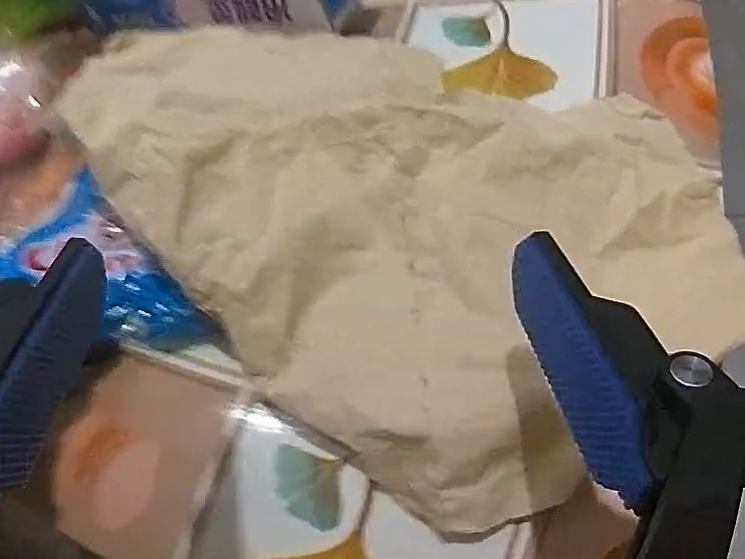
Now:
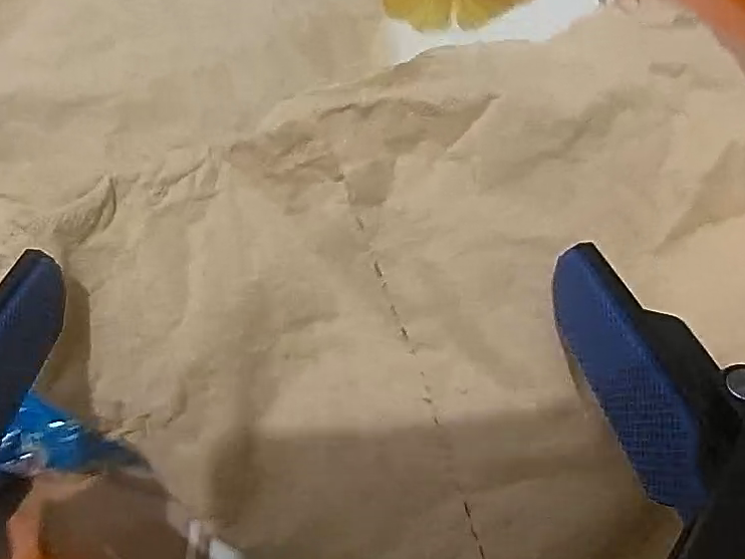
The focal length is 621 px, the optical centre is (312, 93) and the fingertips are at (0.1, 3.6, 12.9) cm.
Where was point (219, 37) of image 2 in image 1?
[326, 83]
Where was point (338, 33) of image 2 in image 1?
[407, 90]
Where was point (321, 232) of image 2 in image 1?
[371, 187]
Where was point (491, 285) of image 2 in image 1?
[476, 243]
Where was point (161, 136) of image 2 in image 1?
[274, 119]
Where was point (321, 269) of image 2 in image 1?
[365, 212]
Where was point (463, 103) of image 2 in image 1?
[482, 123]
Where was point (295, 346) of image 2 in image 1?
[338, 263]
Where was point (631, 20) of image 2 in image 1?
[611, 109]
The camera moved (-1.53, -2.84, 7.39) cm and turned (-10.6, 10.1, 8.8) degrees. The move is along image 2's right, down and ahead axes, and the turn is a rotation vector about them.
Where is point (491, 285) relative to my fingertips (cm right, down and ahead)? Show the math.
Same point in image 1: (476, 243)
Lens distortion: significant, but it mostly cancels in the depth
Corrected for the turn = (476, 243) rotated by (10.6, -10.1, -8.8) degrees = (372, 106)
Shift in y = 106 − 285 = -179 px
Pixels from centre = 106 − 93 = 13 px
Depth = (focal length × move down − pixels from centre × move ahead) / shift = (621 × (-2.84) − 13 × 7.39) / (-179) = (-1763.64 − 96.07) / (-179) = -1859.71 / (-179) = 10.4 cm
Right of the camera ≈ 3.2 cm
Down from the camera ≈ 3.4 cm
From the fingertips = (right, down, depth) − fingertips = (3.2, 3.4, 10.4) − (0.1, 3.6, 12.9) = (3.1, -0.2, -2.5) cm
Between the fingers? maybe
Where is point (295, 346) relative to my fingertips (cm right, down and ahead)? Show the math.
Same point in image 1: (338, 263)
Lens distortion: significant, but it mostly cancels in the depth
Corrected for the turn = (338, 263) rotated by (10.6, -10.1, -8.8) degrees = (246, 147)
Shift in y = 147 − 346 = -199 px
Pixels from centre = 147 − 93 = 54 px
Depth = (focal length × move down − pixels from centre × move ahead) / shift = (621 × (-2.84) − 54 × 7.39) / (-199) = (-1763.64 − 399.06) / (-199) = -2162.7 / (-199) = 10.9 cm
Right of the camera ≈ -0.3 cm
Down from the camera ≈ 4.7 cm
From the fingertips = (right, down, depth) − fingertips = (-0.3, 4.7, 10.9) − (0.1, 3.6, 12.9) = (-0.4, 1.1, -2.0) cm
Between the fingers? yes
